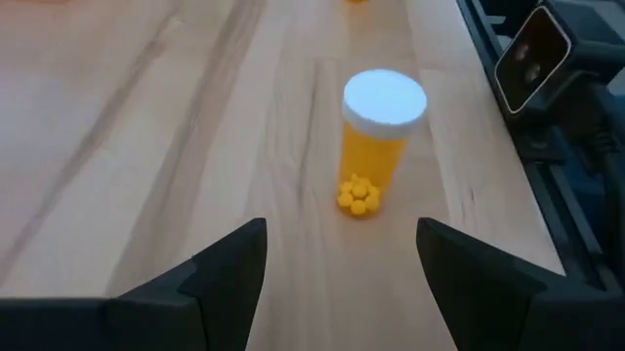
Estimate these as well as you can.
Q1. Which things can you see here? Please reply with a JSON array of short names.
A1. ["orange pill bottle with white cap", "wooden tabletop", "black gripper fingers", "black device", "black cable"]

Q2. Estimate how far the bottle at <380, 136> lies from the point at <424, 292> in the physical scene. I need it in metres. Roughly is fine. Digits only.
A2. 0.07

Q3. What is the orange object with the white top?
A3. It looks like a pill bottle with a white cap.

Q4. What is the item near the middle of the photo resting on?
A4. It is resting on a light wooden surface with visible grain.

